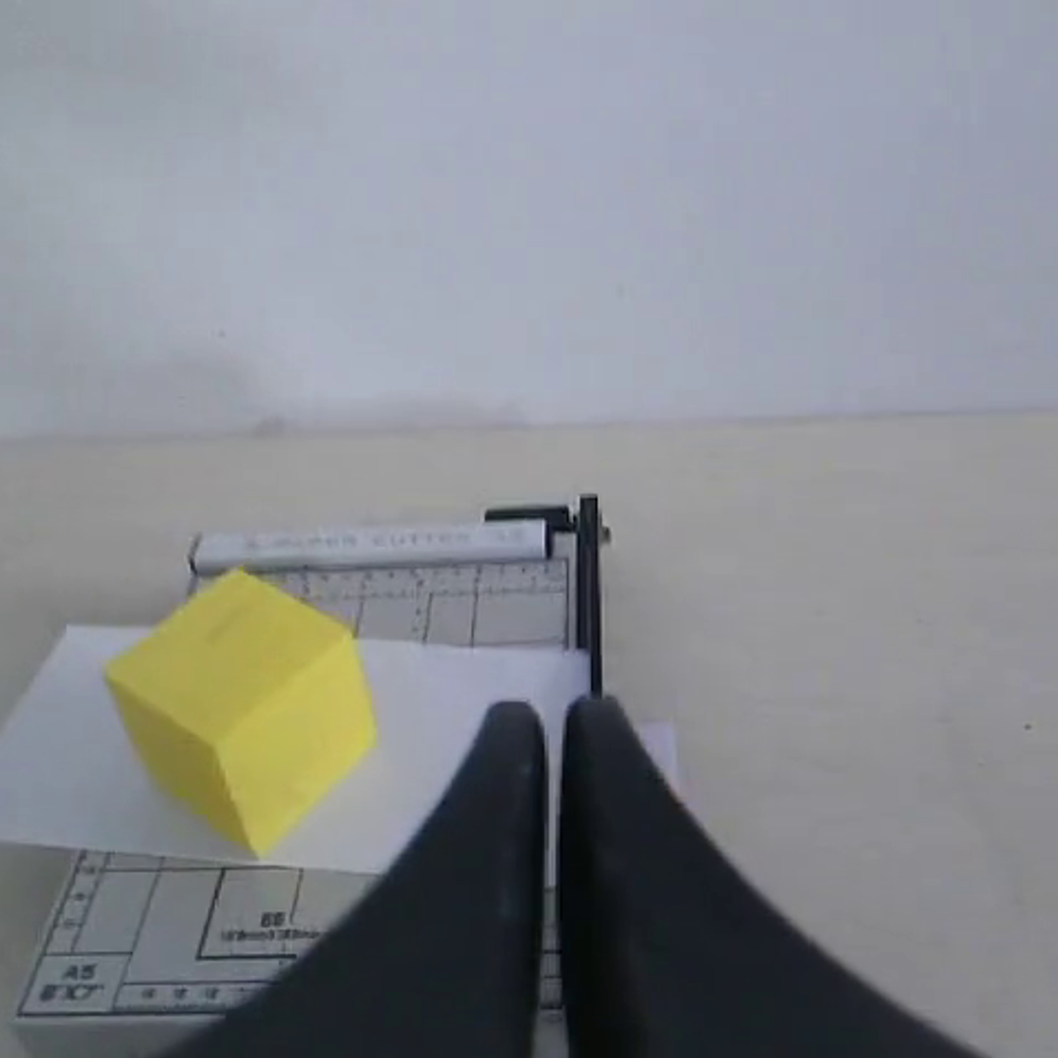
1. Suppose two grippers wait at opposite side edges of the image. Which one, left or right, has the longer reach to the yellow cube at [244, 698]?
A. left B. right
B
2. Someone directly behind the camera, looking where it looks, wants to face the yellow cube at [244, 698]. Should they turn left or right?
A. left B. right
A
